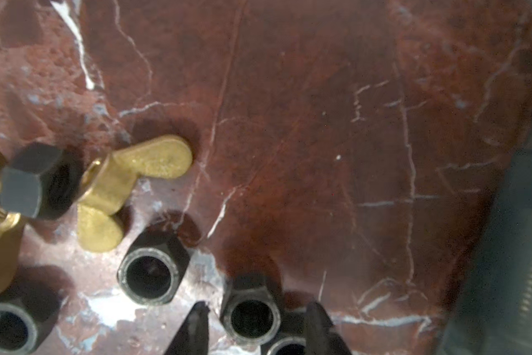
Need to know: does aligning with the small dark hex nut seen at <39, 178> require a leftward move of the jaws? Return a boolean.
true
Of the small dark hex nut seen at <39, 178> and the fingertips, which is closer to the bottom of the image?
the fingertips
